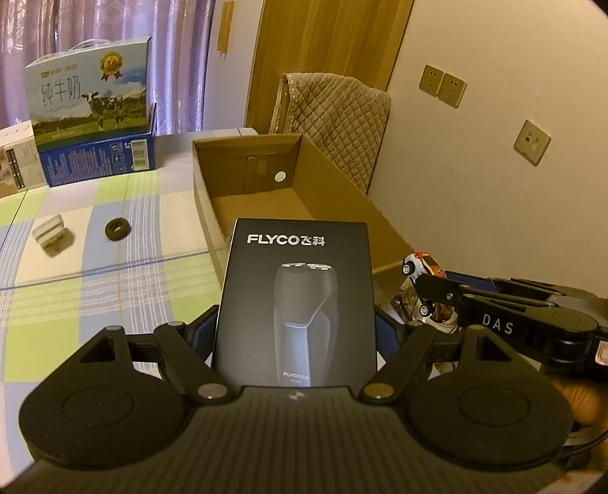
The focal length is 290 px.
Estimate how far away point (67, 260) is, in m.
0.360
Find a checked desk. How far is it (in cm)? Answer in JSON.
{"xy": [160, 266], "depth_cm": 40.4}
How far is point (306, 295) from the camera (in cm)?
13.6
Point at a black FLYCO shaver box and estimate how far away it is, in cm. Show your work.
Position in the image: (296, 304)
Opposite edges: (221, 303), (373, 309)
Span in pixels = √((373 − 221)² + (309 − 303)²) = 152 px
Actual span ≈ 7.5 cm
Distance = focal length × actual span / span in pixels = 290 × 7.5 / 152 = 14.3 cm
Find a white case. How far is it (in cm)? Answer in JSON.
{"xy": [51, 232], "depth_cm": 33.8}
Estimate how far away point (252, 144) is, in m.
0.489
